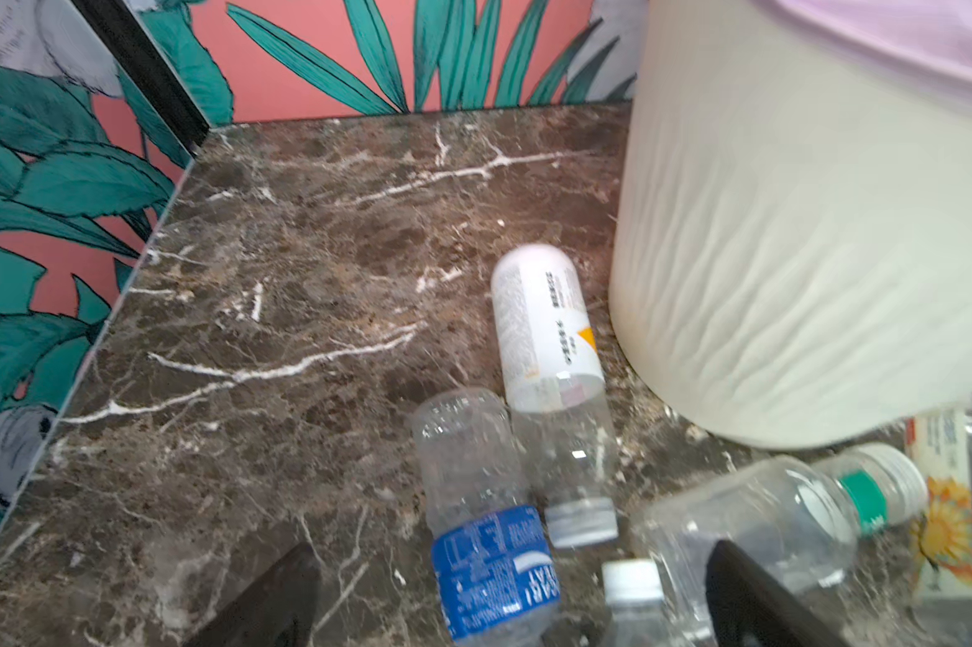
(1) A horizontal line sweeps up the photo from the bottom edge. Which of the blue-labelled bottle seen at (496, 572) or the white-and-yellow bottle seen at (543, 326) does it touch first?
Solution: the blue-labelled bottle
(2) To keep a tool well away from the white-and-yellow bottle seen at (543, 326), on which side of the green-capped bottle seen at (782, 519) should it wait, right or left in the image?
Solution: right
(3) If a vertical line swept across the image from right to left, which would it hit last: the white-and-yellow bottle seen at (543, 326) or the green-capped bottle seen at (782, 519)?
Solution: the white-and-yellow bottle
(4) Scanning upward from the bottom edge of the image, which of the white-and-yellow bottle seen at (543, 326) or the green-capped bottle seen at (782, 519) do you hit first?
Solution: the green-capped bottle
